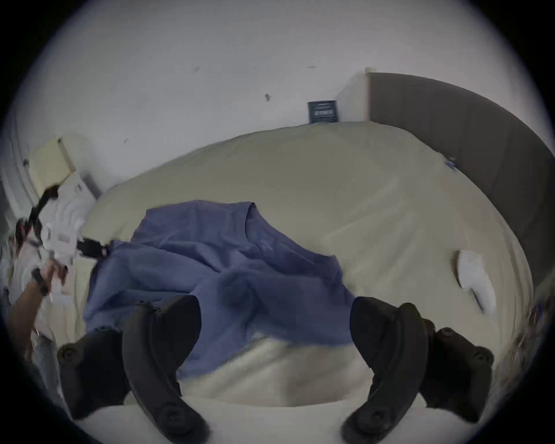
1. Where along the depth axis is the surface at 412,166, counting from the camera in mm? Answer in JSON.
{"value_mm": 325}
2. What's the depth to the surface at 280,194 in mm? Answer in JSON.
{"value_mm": 345}
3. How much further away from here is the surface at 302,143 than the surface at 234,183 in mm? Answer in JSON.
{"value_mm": 119}
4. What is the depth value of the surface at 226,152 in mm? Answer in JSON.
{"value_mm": 613}
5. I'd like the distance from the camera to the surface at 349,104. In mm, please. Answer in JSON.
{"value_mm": 759}
